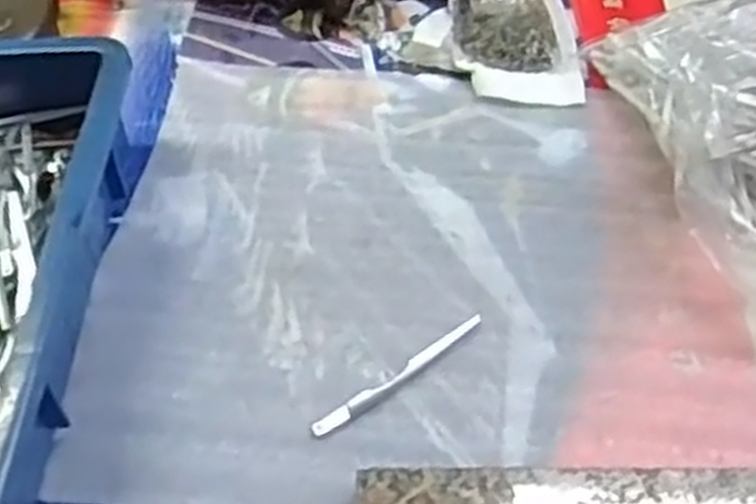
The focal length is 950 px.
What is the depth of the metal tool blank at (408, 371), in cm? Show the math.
Edge pixels: (311, 436), (480, 323)
Real size ≈ 10.4 cm
Apparent size = sqrt((480 - 311)^2 + (436 - 323)^2) = 203 px
Depth = focal length * real size / apparent size = 950 * 10.4 / 203 = 48.7 cm
